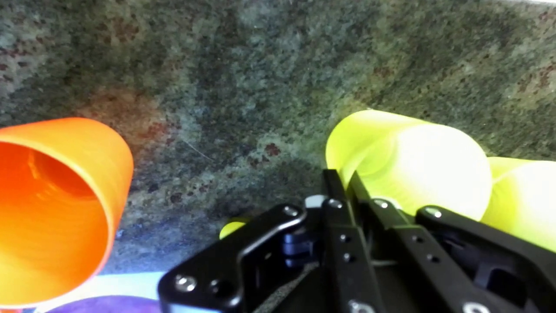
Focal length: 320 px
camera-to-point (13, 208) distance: 17.2 centimeters.
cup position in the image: (428, 165)
